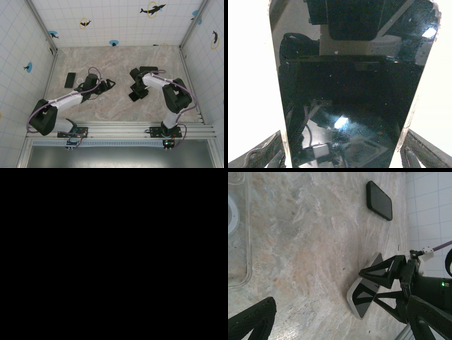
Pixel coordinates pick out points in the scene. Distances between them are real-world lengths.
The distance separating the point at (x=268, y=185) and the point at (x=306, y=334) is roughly 20.5 centimeters.
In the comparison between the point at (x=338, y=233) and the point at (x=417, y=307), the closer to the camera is the point at (x=417, y=307).
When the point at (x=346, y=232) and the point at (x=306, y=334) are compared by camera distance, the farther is the point at (x=346, y=232).
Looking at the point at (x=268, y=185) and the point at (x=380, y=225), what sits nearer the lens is the point at (x=268, y=185).
